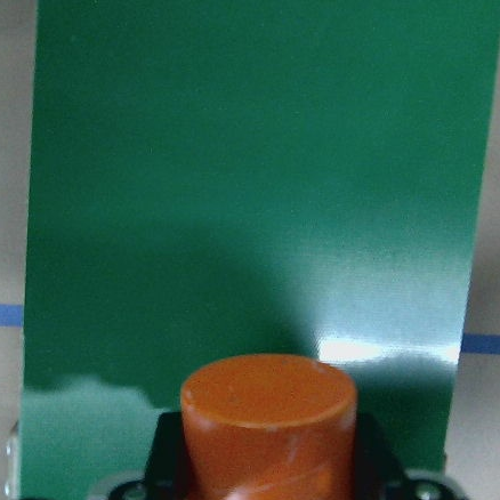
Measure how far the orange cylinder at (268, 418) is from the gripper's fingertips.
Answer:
Something like 3.9 centimeters.
